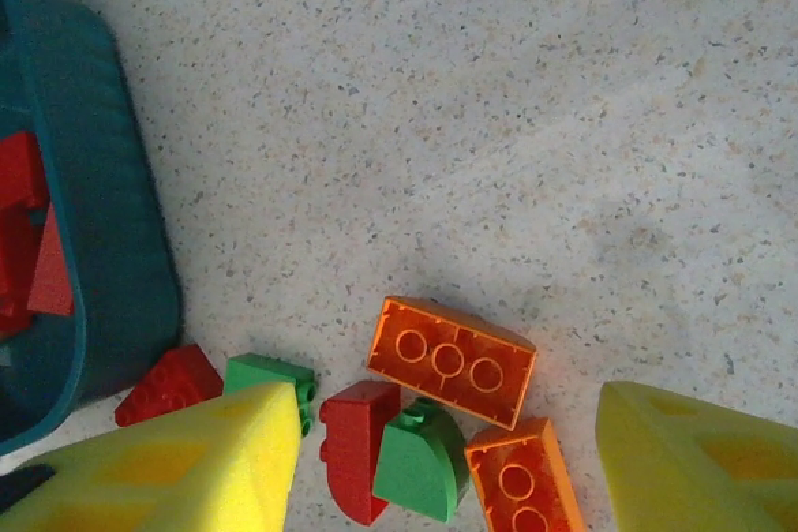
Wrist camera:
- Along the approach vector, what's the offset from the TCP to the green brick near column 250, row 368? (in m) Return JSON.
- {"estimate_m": 0.12}
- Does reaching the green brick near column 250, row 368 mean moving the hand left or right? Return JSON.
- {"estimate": "left"}
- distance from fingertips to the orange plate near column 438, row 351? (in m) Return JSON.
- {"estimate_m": 0.12}
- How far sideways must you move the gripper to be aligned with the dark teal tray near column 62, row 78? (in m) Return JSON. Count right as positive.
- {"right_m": -0.18}
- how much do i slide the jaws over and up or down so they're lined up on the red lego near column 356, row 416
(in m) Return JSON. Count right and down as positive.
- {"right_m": -0.03, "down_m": 0.09}
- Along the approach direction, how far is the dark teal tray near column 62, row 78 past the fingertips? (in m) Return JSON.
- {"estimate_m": 0.18}
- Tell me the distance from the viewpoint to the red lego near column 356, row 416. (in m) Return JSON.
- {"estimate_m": 0.21}
